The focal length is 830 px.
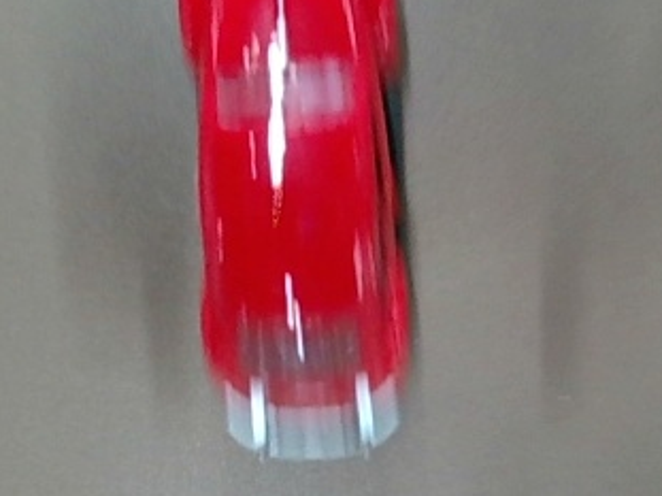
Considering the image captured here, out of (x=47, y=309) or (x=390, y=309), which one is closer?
(x=390, y=309)

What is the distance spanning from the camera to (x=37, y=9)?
18.9 cm

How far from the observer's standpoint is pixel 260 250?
0.518 ft

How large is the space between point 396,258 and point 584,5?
0.071 metres

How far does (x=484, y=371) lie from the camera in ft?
0.630

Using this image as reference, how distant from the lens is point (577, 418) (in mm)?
192

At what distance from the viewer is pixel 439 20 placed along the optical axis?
185 millimetres

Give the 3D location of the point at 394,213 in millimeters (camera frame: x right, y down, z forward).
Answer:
(15, -8, 190)

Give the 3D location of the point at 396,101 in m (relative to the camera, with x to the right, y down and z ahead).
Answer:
(0.015, -0.033, 0.187)

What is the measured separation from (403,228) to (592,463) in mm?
72

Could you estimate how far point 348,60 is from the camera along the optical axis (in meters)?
0.159

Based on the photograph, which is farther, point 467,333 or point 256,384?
point 467,333

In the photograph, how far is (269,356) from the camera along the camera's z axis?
16.5 cm

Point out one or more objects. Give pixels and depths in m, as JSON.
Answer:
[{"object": "toy", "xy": [296, 167], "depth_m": 0.156}]

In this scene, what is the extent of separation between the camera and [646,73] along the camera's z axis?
184 mm

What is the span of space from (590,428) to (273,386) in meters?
0.078

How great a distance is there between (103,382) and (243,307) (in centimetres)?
5.5

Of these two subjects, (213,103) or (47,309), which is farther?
(47,309)
